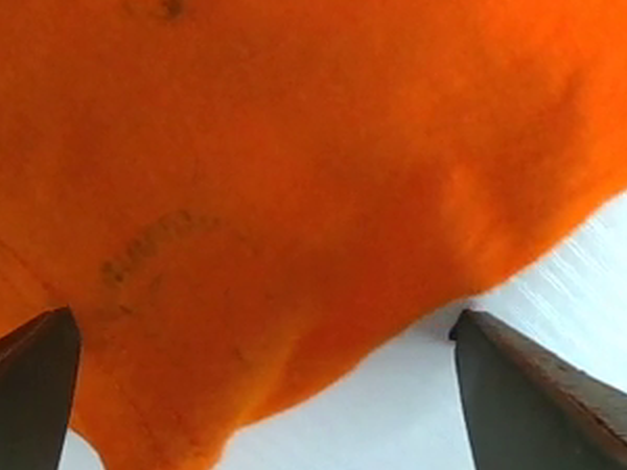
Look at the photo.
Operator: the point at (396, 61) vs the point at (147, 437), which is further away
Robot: The point at (147, 437)
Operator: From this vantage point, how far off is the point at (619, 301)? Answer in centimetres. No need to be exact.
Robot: Approx. 14 centimeters
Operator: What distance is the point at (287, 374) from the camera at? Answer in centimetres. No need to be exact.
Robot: Approx. 15 centimeters
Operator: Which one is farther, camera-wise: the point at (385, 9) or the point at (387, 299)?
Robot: The point at (387, 299)
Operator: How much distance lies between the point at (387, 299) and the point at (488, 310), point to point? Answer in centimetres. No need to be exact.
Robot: Approx. 2 centimeters
